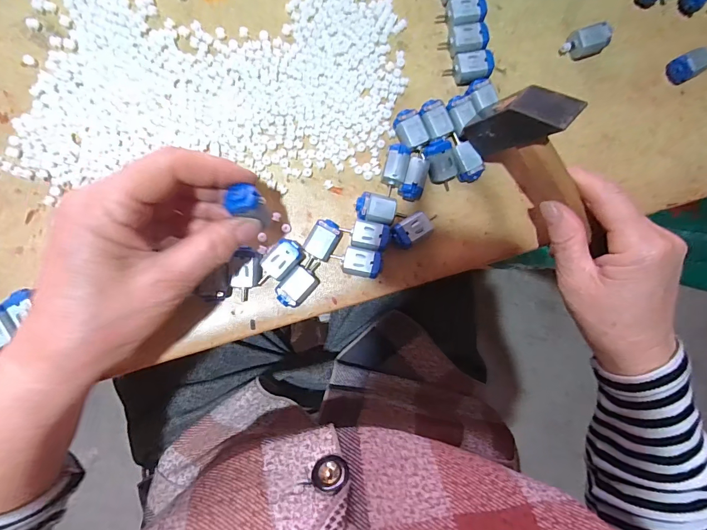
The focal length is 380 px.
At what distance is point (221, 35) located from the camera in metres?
0.264

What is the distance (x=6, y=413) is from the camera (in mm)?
172

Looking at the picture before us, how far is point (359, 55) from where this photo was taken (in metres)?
0.276

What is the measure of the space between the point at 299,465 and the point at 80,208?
0.652 feet

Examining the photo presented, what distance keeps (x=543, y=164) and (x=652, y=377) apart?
15.3cm

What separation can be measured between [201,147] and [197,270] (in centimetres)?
10.7

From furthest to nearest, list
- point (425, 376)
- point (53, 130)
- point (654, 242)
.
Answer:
1. point (425, 376)
2. point (53, 130)
3. point (654, 242)

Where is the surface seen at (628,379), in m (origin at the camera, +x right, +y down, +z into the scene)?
(0.180, 0.075, 0.250)

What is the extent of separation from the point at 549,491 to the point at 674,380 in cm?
10.8

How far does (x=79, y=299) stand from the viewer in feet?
0.562

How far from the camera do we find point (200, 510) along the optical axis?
22.4 cm

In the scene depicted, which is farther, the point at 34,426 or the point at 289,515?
the point at 289,515

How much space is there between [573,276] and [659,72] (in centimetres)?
20.2

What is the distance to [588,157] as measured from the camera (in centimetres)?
30.2

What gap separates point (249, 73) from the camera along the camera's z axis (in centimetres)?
26.5

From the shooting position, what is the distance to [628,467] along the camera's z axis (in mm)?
286

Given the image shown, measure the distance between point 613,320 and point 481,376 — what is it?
21.5cm

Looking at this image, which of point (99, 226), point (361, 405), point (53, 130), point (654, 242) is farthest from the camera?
point (361, 405)

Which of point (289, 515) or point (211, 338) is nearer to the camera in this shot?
point (289, 515)

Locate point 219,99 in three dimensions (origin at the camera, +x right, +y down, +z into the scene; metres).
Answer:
(-0.092, -0.114, 0.264)

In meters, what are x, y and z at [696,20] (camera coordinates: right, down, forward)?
(0.284, -0.203, 0.317)

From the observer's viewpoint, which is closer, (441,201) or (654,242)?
(654,242)

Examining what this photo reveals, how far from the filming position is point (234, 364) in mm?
392
